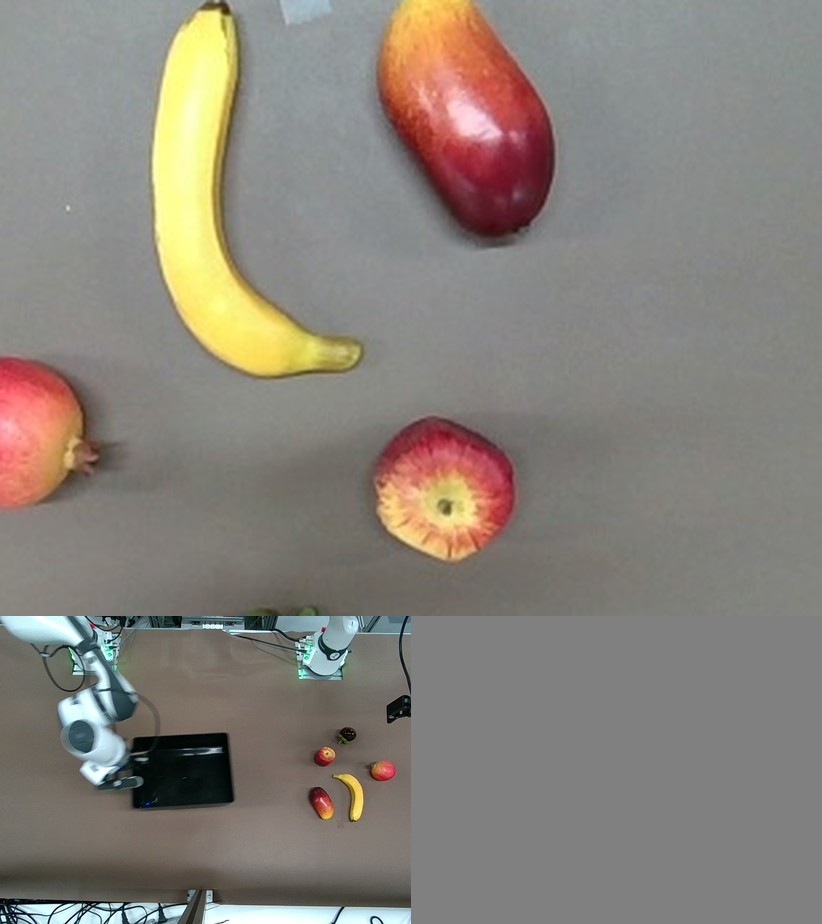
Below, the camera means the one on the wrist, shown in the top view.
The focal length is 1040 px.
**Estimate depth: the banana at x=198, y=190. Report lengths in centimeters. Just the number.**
51.7

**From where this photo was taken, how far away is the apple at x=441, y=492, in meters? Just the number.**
0.506

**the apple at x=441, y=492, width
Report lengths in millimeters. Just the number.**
70

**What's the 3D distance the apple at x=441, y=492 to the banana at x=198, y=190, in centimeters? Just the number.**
19.2

